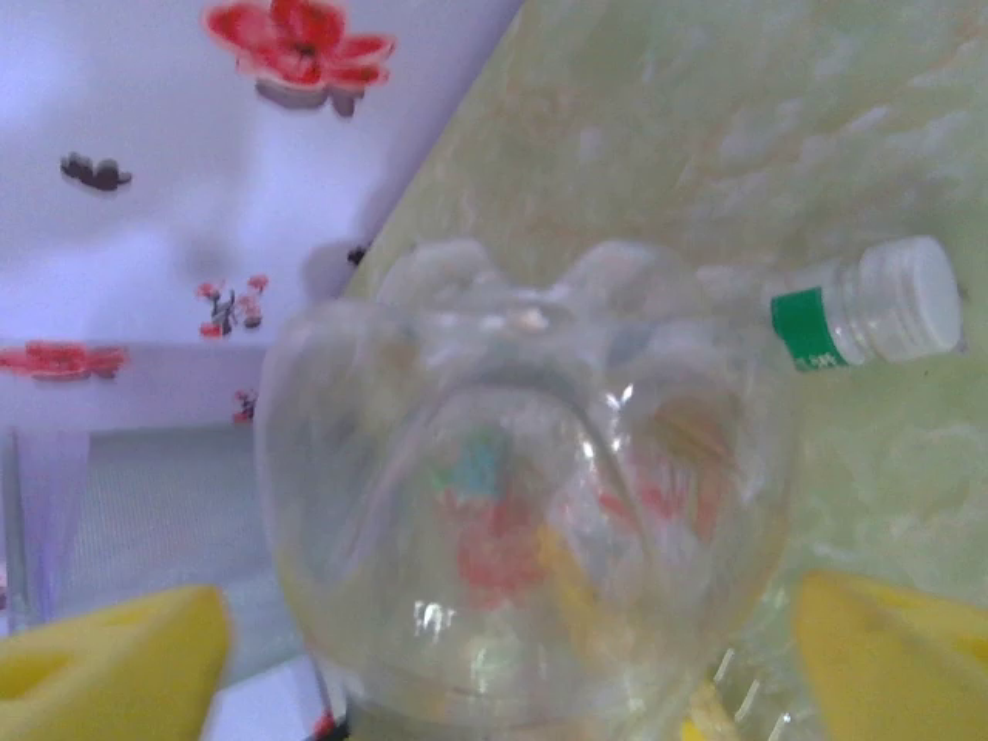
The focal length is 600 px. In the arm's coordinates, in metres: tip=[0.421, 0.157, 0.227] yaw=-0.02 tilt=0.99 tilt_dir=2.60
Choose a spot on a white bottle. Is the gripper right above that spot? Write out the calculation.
White bottle: pixel (886, 304)
Spot straight below the gripper: (963, 457)
Error right in the image ≈ -0.006 m
Error up in the image ≈ 0.055 m
Image right, in the arm's axes = (cos(yaw), sin(yaw)) = (cos(-0.02), sin(-0.02)) = (1.000, -0.020)
Image up, in the arm's axes = (-sin(yaw), cos(yaw)) = (0.020, 1.000)
Move = error right × image right + error up × image up = -0.006 × (1.000, -0.020) + 0.055 × (0.020, 1.000) = (-0.005, 0.055) m
Target = tip + move = (0.421, 0.157) + (-0.005, 0.055) = (0.416, 0.212) m
Distance to move = √((-0.005)² + 0.055²) = 0.055 m
Lined up (within 0.02 m)? 0.055 ≥ 0.02, so no
